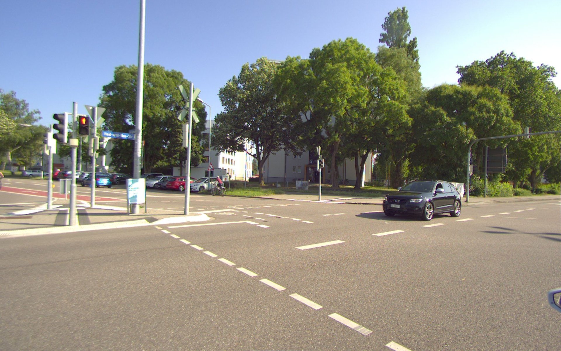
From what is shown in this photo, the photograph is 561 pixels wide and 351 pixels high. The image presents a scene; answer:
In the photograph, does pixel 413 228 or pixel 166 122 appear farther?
pixel 166 122

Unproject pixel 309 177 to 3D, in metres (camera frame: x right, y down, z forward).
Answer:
(6.05, -0.05, 63.89)

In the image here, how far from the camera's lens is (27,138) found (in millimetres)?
60199

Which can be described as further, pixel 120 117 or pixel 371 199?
pixel 120 117

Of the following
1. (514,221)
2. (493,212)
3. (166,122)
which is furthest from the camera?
(166,122)

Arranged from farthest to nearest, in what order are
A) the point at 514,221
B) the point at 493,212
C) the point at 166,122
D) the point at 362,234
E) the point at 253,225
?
the point at 166,122 > the point at 493,212 > the point at 514,221 > the point at 253,225 > the point at 362,234

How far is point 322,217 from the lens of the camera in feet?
36.1

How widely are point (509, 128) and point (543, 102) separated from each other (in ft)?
40.1

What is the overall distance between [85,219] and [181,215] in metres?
2.91

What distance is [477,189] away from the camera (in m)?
32.3

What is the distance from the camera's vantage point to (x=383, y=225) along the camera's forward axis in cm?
979

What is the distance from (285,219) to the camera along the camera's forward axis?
10449mm

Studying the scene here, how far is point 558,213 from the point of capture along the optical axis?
1543cm

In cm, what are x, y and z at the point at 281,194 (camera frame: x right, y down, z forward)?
(-14, 144, 2624)

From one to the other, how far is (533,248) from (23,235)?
12.2 meters

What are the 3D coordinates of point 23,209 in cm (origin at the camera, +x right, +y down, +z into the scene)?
(-1035, 123, 1149)

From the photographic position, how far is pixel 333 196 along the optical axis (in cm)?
2513

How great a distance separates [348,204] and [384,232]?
977 cm

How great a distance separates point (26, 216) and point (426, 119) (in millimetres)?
30754

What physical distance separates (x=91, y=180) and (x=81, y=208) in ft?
4.95

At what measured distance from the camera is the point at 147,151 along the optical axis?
178ft

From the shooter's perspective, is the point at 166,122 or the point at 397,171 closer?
the point at 397,171

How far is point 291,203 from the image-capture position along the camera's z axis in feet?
57.2
